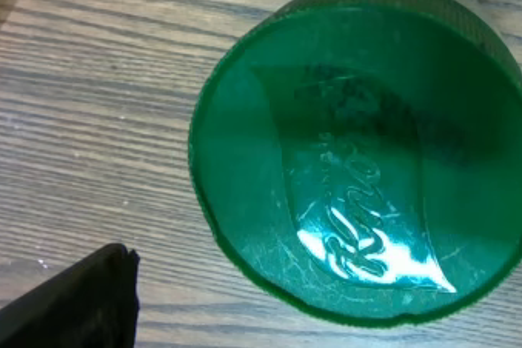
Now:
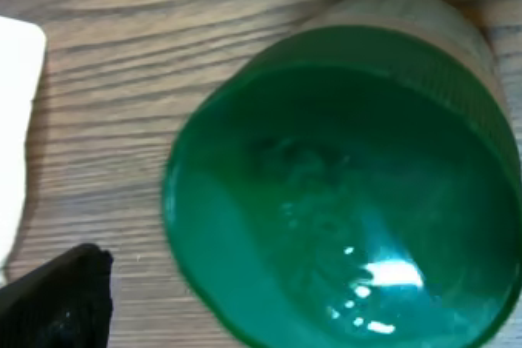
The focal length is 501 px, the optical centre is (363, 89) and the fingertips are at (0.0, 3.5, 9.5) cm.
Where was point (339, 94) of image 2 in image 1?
[421, 46]
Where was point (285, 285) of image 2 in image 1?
[295, 211]
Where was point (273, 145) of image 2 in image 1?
[335, 75]
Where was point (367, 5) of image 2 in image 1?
out of view
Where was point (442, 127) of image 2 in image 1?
[504, 103]
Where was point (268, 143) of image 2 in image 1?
[332, 72]
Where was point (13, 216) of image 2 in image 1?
out of view
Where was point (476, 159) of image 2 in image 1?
out of view
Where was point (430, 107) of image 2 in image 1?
[501, 82]
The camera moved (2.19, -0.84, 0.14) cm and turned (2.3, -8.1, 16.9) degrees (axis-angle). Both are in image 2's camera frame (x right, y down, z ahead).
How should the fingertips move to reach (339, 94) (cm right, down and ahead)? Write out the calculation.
Match in image 1: (421, 46)
Lens distortion: small
Without the rotation = (421, 46) rotated by (-2.3, 8.1, -16.9) degrees = (481, 39)
Disparity in x = 481 - 339 = 142 px
Pixels from centre = 481 - 363 = 118 px
Depth = (focal length * move right - pixels from centre * move ahead) / disparity = (501 * 2.19 - 118 * 0.14) / 142 = (1097.19 - 16.52) / 142 = 1080.67 / 142 = 7.6 cm
Right of the camera = (x - centre x) * depth / focal length = (339 - 363) * 7.6 / 501 = -0.4 cm
Down from the camera = (y - centre y) * depth / focal length = (94 - 89) * 7.6 / 501 = 0.1 cm
From the fingertips = (right, down, depth) - fingertips = (-0.4, 0.1, 7.6) - (0.0, 3.5, 9.5) = (-0.4, -3.4, -1.9) cm
Would closing now pinch that exact spot? no
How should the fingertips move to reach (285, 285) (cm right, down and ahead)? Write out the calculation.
Match in image 1: (295, 211)
Lens distortion: small
Without the rotation = (295, 211) rotated by (-2.3, 8.1, -16.9) degrees = (406, 236)
Disparity in x = 406 - 285 = 121 px
Pixels from centre = 406 - 363 = 43 px
Depth = (focal length * move right - pixels from centre * move ahead) / disparity = (501 * 2.19 - 43 * 0.14) / 121 = (1097.19 - 6.02) / 121 = 1091.17 / 121 = 9.0 cm
Right of the camera = (x - centre x) * depth / focal length = (285 - 363) * 9.0 / 501 = -1.4 cm
Down from the camera = (y - centre y) * depth / focal length = (285 - 89) * 9.0 / 501 = 3.5 cm
From the fingertips = (right, down, depth) - fingertips = (-1.4, 3.5, 9.0) - (0.0, 3.5, 9.5) = (-1.4, 0.0, -0.5) cm
Would closing now pinch that exact spot? yes
